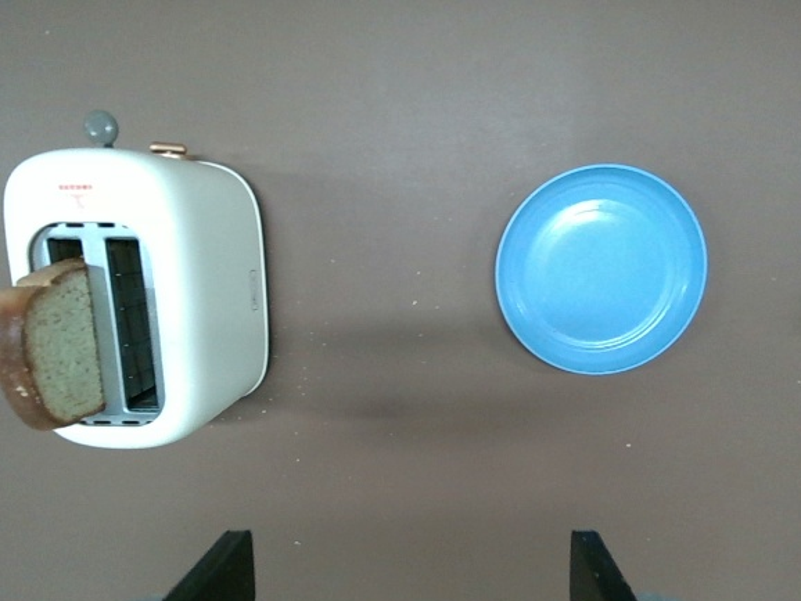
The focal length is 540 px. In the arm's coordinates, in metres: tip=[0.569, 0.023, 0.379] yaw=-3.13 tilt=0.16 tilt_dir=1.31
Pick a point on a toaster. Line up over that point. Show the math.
Toaster: at (161, 222)
Where the gripper would land: (453, 308)
Error right in the image: about -0.196 m
Error up in the image: about 0.094 m
Image right, in the arm's axes = (cos(yaw), sin(yaw)) = (cos(-3.13), sin(-3.13)) = (-1.000, -0.012)
Image up, in the arm's axes = (-sin(yaw), cos(yaw)) = (0.012, -1.000)
Move = error right * image right + error up * image up = -0.196 * (-1.000, -0.012) + 0.094 * (0.012, -1.000) = (0.197, -0.092) m
New position = tip + move = (0.569, 0.023) + (0.197, -0.092) = (0.766, -0.069) m
Distance to move = sqrt(0.197^2 + (-0.092)^2) = 0.217 m
Lined up already (within 0.02 m)? 0.217 >= 0.02, so no
